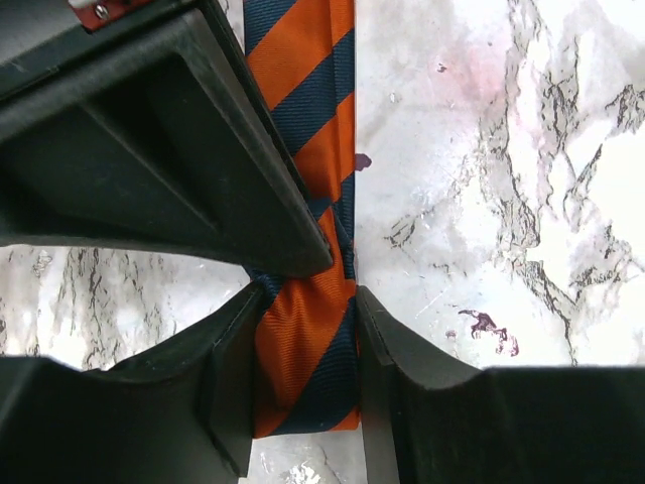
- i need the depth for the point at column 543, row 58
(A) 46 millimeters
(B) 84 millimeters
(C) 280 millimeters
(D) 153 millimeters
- (D)
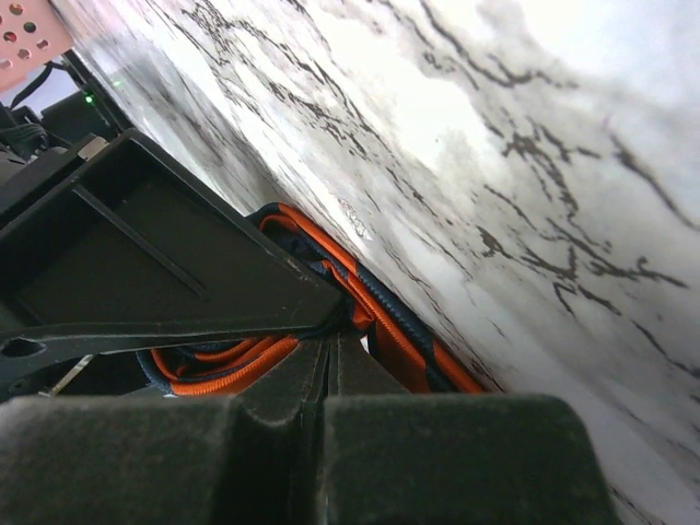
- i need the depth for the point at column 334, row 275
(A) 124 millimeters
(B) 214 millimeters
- (A)
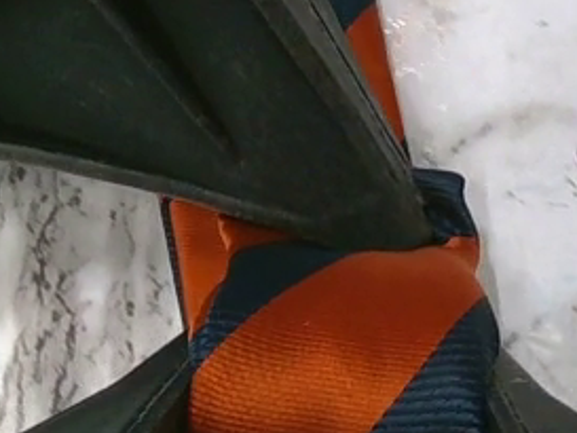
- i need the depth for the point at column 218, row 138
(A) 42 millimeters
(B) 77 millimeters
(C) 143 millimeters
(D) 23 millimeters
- (C)
